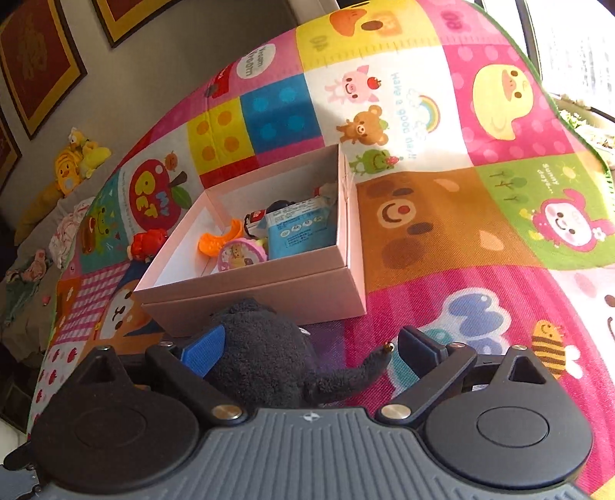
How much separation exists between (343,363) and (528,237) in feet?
0.780

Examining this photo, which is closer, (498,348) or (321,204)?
(498,348)

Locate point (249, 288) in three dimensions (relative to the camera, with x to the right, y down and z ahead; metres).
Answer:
(-0.044, 0.020, 0.201)

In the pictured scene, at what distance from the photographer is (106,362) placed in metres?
0.068

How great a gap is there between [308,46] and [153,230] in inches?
14.45

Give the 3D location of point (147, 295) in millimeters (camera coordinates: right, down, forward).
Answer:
(-148, 32, 227)

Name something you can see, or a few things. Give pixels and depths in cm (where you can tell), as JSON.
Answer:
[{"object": "blue packet", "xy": [300, 227], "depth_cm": 24.6}, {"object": "black plush toy", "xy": [265, 353]}]

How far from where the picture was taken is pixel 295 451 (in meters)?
0.044

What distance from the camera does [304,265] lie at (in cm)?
18.4

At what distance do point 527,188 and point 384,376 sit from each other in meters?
0.315

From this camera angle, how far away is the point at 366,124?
357 mm

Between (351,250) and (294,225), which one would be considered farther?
(294,225)

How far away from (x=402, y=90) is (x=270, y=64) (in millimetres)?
194

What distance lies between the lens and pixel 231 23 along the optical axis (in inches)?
33.64

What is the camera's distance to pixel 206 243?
340 mm

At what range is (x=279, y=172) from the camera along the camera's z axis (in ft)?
1.129

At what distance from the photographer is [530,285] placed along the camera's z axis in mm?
179

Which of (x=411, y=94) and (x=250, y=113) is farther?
(x=250, y=113)
